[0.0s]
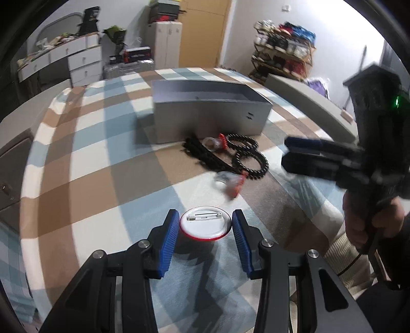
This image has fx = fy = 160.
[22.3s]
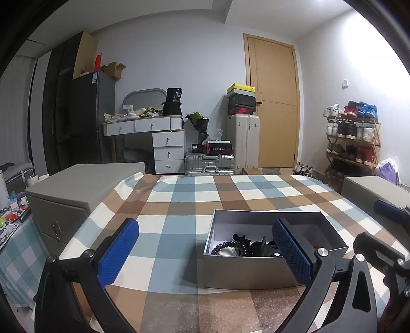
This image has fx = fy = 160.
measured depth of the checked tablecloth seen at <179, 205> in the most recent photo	37.4 cm
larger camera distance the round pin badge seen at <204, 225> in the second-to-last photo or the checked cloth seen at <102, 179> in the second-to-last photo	the checked cloth
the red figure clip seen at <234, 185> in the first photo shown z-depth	17.3 cm
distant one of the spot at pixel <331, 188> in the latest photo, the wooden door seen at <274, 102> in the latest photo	the wooden door seen at <274, 102> in the latest photo
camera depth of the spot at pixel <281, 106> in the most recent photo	201.5 cm
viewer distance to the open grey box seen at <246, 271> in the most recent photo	14.2 cm
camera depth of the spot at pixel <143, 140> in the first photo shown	21.5 cm
